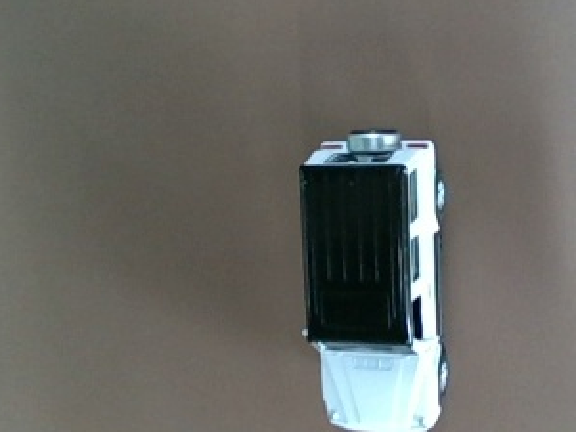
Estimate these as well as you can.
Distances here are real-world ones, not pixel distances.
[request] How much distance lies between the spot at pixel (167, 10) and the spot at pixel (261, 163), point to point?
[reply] 8.2 cm.
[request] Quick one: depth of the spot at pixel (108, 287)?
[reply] 38.1 cm.
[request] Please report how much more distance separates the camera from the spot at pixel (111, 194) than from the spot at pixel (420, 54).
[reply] 6.4 cm.
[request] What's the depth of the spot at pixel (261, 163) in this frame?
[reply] 34.2 cm.
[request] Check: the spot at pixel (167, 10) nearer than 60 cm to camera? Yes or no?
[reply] Yes.
